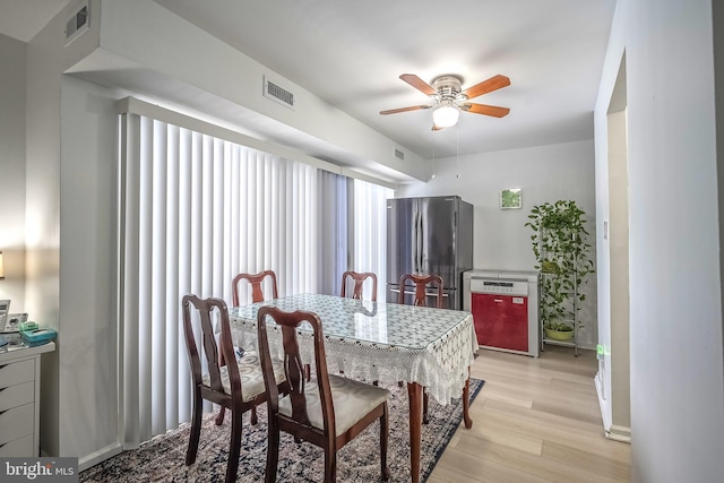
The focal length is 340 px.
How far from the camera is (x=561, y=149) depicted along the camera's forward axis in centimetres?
427

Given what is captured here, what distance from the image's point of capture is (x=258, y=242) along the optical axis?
2977mm

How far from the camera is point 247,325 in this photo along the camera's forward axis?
222 centimetres

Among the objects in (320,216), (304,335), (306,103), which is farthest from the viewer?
(320,216)

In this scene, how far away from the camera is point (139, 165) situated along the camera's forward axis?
210cm

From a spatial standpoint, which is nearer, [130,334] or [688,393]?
[688,393]

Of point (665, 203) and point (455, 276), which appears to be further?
point (455, 276)

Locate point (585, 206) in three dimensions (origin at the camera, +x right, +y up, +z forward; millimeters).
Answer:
(2691, 422, 4141)

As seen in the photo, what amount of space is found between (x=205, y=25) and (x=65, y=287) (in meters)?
1.66

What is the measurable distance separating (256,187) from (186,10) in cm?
133

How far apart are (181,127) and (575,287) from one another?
14.2ft

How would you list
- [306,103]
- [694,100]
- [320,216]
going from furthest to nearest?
1. [320,216]
2. [306,103]
3. [694,100]

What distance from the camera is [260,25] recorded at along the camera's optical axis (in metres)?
1.98

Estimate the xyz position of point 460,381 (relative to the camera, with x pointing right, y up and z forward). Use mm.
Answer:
(606, -858, 2104)

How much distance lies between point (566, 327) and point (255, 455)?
3739mm

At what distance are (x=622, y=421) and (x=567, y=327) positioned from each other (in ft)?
6.73

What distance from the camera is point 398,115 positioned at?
333cm

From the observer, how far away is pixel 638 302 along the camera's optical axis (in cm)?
140

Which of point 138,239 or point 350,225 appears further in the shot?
point 350,225

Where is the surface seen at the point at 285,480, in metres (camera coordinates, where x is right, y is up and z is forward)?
(-0.41, -1.29, 1.85)

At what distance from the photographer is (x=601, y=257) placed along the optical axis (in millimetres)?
2723

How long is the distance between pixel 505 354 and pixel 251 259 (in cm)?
301

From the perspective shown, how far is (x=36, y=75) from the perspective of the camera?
2.07 meters
